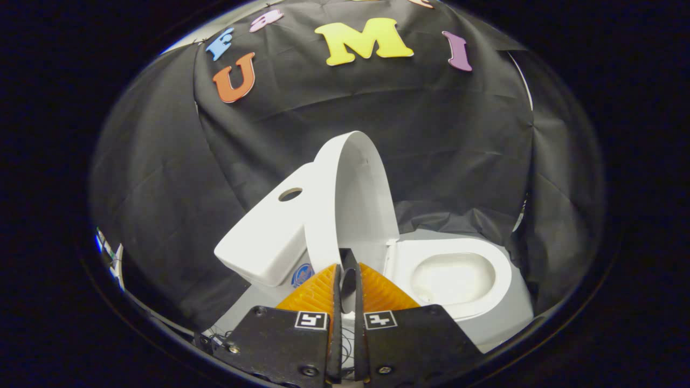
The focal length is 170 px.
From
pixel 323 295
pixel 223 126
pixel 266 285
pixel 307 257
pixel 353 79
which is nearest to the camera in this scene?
pixel 323 295

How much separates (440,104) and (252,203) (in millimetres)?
1361

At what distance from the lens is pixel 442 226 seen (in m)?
1.10

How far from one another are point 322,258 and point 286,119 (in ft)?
2.79

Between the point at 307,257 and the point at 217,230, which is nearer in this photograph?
the point at 307,257

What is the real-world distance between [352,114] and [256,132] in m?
0.54

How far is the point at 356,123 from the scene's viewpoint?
75.4 cm

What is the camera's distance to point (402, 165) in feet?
2.93

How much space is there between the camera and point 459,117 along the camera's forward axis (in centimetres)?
64.5

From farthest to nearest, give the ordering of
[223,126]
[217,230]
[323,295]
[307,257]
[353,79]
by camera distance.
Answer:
1. [217,230]
2. [223,126]
3. [353,79]
4. [307,257]
5. [323,295]

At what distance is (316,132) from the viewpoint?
80.1cm

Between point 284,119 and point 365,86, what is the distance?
1.438ft

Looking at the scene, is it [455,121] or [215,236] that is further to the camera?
[215,236]

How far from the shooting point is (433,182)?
94.0 cm

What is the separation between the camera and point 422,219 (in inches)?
44.59

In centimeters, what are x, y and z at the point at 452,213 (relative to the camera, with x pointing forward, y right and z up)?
(103.2, 69.4, -13.4)

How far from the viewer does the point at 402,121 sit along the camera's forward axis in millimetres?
723

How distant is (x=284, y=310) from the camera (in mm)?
65

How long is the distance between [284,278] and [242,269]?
0.06 meters

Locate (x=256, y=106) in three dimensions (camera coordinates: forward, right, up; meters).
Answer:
(0.701, -0.497, 0.545)

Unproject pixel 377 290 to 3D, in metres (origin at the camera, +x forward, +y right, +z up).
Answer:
(0.095, 0.018, -0.070)

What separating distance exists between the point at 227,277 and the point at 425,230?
60.55 inches
